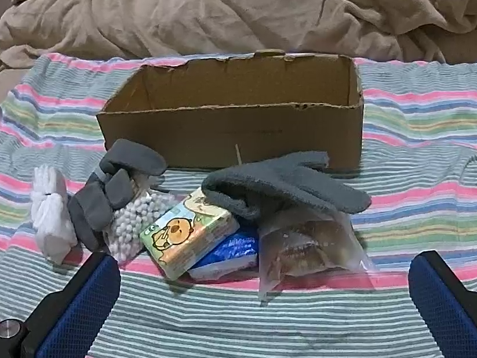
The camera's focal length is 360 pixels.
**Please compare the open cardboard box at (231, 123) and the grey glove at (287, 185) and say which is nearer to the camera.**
grey glove

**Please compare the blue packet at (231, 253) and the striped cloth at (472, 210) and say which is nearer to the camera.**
blue packet

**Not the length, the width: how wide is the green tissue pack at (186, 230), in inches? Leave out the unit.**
2.4

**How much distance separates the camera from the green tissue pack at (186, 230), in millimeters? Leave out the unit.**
243

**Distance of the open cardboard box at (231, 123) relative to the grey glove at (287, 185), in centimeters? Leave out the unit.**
9.3

